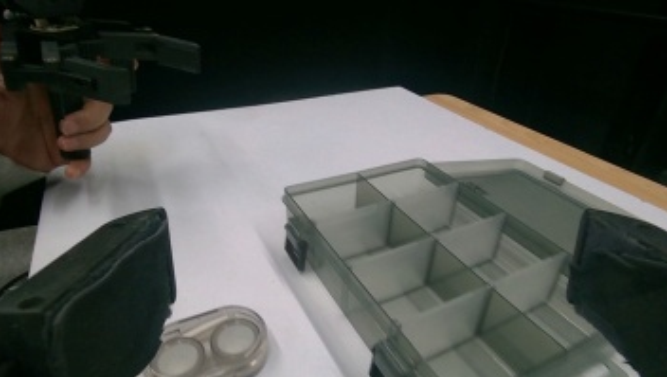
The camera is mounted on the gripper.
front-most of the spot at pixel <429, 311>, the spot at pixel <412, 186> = The spot at pixel <429, 311>
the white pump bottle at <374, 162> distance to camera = White pump bottle not visible
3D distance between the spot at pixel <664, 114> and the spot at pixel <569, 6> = 16.9 inches
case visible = Yes
